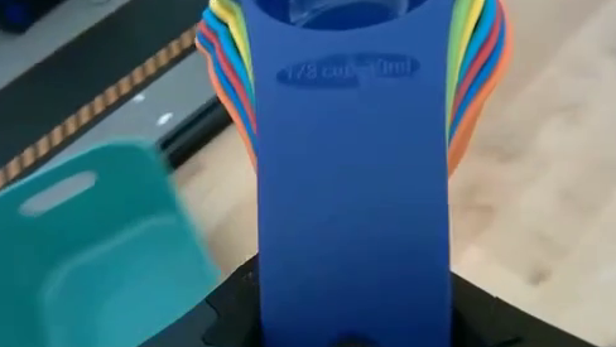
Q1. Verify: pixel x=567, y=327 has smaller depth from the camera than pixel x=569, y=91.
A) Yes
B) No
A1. A)

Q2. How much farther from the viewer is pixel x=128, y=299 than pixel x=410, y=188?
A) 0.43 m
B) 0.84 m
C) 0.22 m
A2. C)

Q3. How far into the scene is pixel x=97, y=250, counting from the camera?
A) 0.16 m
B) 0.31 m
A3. B)

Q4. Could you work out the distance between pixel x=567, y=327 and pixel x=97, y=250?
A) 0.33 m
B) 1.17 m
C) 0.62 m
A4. A)

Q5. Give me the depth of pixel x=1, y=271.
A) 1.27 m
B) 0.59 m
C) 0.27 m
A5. C)

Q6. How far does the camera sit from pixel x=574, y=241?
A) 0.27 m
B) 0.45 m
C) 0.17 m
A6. A)

